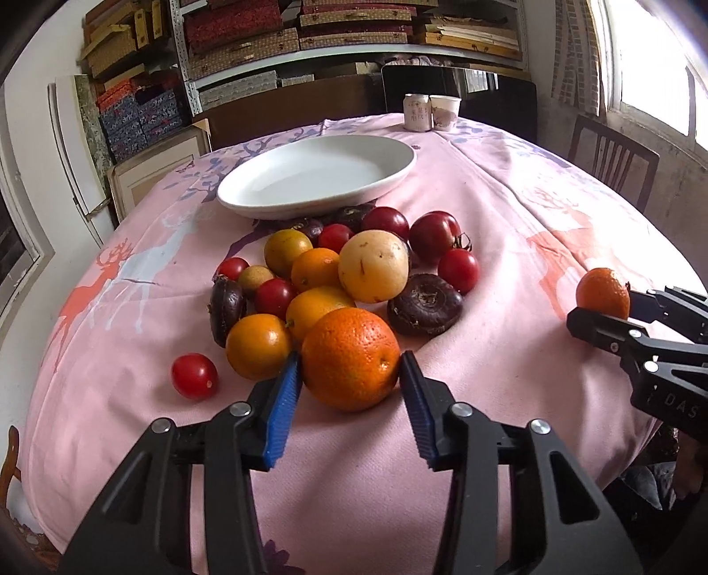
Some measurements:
When you look at this photo, can you tell me which of the two, the large orange or the paper cup, is positioned farther away from the camera that took it?
Answer: The paper cup
what depth is the can at
Answer: 50.4 centimetres
Set the gripper width for the pale yellow round fruit: how wide is it?
Answer: 4.0 centimetres
Which has the lower depth value, the pink deer-print tablecloth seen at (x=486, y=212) or the pale yellow round fruit?
Answer: The pale yellow round fruit
